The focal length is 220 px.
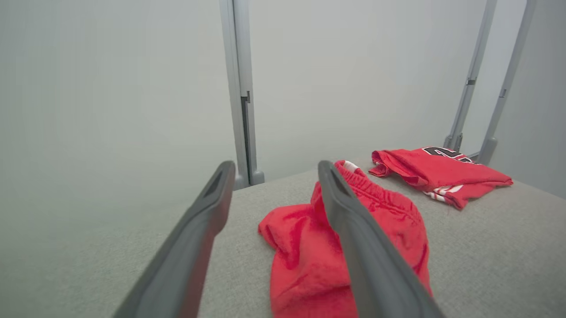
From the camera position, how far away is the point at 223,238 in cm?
28.8

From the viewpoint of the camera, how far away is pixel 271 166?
732 mm

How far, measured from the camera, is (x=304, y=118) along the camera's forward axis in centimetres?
71.1

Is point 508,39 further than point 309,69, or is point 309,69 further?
point 508,39

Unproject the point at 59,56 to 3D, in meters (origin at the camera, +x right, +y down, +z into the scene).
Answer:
(-0.463, -0.203, 0.419)

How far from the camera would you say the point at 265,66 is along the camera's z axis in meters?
0.599

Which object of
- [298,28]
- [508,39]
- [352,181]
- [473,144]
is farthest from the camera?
[473,144]

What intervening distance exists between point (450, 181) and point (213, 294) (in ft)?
1.342

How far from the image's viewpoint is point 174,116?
55.2 cm

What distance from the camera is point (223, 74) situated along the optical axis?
56.3cm

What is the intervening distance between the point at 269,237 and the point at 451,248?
0.751 feet

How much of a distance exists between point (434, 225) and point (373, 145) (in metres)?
0.614

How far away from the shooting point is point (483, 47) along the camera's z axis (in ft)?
2.935

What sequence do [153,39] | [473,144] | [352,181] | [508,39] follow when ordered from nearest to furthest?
[352,181], [153,39], [508,39], [473,144]

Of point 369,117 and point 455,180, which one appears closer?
point 455,180

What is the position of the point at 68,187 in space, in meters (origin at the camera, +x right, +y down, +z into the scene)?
(-0.532, 0.083, 0.513)

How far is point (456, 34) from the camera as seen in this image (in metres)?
0.833

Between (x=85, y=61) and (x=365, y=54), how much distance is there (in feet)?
2.486

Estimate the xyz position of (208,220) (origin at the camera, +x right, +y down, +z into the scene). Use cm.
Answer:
(-2.6, 2.3, 7.4)

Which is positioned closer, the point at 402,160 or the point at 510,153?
the point at 402,160

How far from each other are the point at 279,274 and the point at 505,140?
3.877 ft

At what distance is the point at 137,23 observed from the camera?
1.483 ft

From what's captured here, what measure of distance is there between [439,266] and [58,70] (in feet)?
2.434
